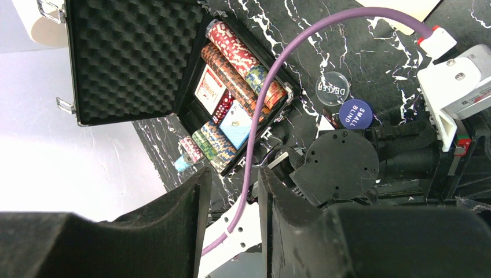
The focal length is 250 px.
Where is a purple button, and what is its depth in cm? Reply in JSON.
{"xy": [355, 111], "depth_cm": 35.5}
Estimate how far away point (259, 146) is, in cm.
51.5
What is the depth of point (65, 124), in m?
0.836
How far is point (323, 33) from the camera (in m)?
0.350
